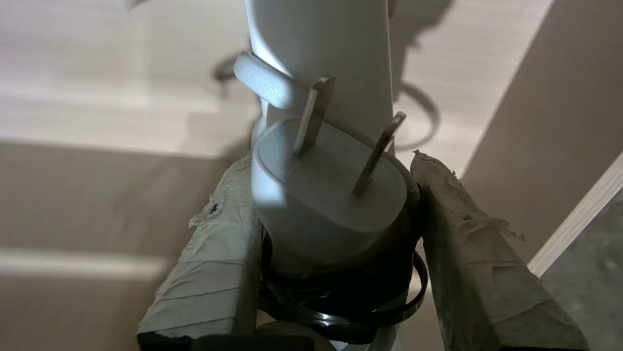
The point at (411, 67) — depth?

Roughly 28.1 centimetres.

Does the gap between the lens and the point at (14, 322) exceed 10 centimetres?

yep

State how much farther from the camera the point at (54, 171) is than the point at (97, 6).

Just about 5.8 centimetres.

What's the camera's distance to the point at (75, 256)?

Maybe 25.3 centimetres.

